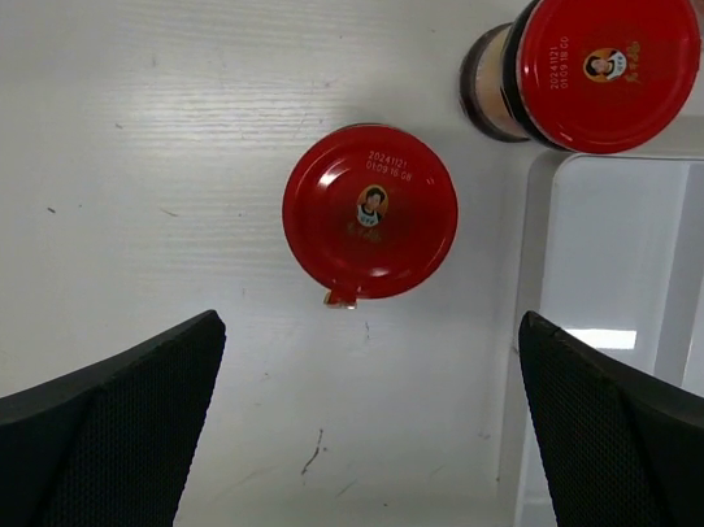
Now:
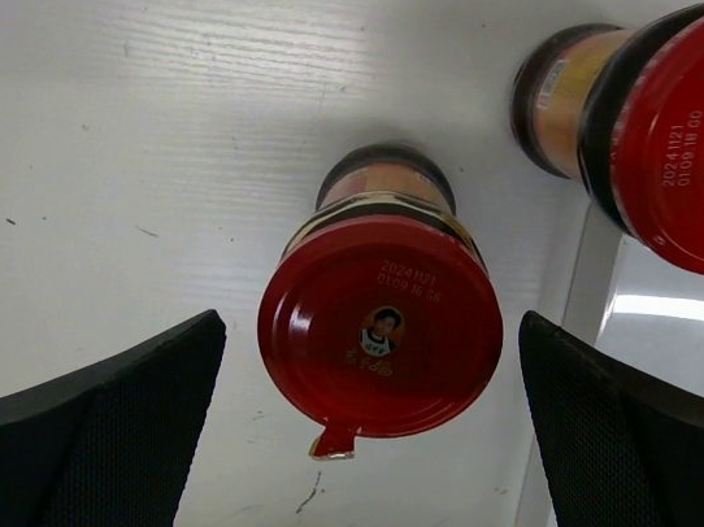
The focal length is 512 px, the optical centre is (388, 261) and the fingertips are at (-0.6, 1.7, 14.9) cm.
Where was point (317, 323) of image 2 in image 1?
[326, 201]
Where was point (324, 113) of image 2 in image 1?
[313, 105]
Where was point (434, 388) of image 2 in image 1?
[410, 252]
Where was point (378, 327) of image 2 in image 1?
[369, 203]
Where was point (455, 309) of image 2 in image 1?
[422, 186]
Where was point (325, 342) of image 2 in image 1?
[331, 218]
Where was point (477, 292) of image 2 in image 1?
[437, 174]
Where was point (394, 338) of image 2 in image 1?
[380, 211]
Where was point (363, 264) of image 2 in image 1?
[355, 154]
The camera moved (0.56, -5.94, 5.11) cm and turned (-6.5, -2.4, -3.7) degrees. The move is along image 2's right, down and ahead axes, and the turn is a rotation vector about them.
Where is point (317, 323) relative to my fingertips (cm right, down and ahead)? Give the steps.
Match in image 1: (326, 201)
Lens distortion: small
Without the rotation = (326, 201) rotated by (6.5, 2.4, 3.7) degrees = (353, 138)
Parallax in y = 138 − 323 = -185 px
Pixels from centre = 138 − 261 = -123 px
Depth = (focal length × move down − pixels from centre × move ahead) ÷ parallax = (512 × (-5.94) − (-123) × 5.11) ÷ (-185) = (-3041.28 − (-628.53)) ÷ (-185) = -2412.75 ÷ (-185) = 13.0 cm
Right of the camera = (x − centre x) × depth ÷ focal length = (317 − 388) × 13.0 ÷ 512 = -1.8 cm
Down from the camera = (y − centre y) × depth ÷ focal length = (323 − 261) × 13.0 ÷ 512 = 1.6 cm
From the fingertips = (right, down, depth) − fingertips = (-1.8, 1.6, 13.0) − (-0.6, 1.7, 14.9) = (-1.2, -0.1, -1.9) cm
Between the fingers? maybe
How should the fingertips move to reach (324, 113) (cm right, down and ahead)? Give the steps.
Match in image 1: (313, 105)
Lens distortion: small
Without the rotation = (313, 105) rotated by (6.5, 2.4, 3.7) degrees = (345, 36)
Parallax in y = 36 − 113 = -77 px
Pixels from centre = 36 − 261 = -225 px
Depth = (focal length × move down − pixels from centre × move ahead) ÷ parallax = (512 × (-5.94) − (-225) × 5.11) ÷ (-77) = (-3041.28 − (-1149.75)) ÷ (-77) = -1891.53 ÷ (-77) = 24.6 cm
Right of the camera = (x − centre x) × depth ÷ focal length = (324 − 388) × 24.6 ÷ 512 = -3.1 cm
Down from the camera = (y − centre y) × depth ÷ focal length = (113 − 261) × 24.6 ÷ 512 = -7.1 cm
From the fingertips = (right, down, depth) − fingertips = (-3.1, -7.1, 24.6) − (-0.6, 1.7, 14.9) = (-2.5, -8.8, 9.7) cm
Between the fingers? no
